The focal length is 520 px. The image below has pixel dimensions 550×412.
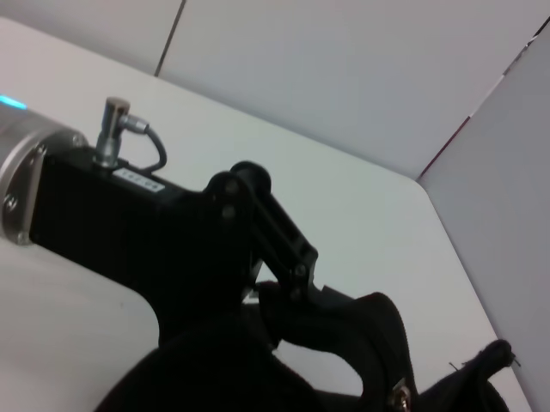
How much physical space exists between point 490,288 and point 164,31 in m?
0.480

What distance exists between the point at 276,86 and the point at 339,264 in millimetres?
263

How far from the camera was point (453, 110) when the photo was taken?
27.79 inches

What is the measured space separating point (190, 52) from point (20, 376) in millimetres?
435

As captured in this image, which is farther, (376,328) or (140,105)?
(140,105)

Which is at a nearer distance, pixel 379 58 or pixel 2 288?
pixel 2 288

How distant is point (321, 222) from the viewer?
566mm

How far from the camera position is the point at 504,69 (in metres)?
0.670

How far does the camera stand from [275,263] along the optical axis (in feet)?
0.724

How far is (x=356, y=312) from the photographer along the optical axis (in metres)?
0.208

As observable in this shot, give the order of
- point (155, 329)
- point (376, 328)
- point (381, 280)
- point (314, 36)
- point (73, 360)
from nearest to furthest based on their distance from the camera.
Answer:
point (376, 328)
point (73, 360)
point (155, 329)
point (381, 280)
point (314, 36)

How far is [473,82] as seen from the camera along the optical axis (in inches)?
26.81

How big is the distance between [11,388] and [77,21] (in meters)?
0.442

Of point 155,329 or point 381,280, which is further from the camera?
point 381,280

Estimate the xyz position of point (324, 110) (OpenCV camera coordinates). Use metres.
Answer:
(0.058, -0.129, 0.692)

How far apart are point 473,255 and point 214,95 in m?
0.380

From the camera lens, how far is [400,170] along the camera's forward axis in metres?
0.769

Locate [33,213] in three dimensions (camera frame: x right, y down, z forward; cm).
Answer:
(-11.0, 0.3, 23.4)

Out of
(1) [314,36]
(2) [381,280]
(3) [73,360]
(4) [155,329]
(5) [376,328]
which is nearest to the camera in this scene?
(5) [376,328]

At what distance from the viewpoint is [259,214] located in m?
0.217

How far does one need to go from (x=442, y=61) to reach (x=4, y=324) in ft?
1.847

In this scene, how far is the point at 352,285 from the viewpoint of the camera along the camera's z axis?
511mm

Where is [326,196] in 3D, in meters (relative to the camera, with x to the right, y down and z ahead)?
(0.055, -0.013, 0.614)
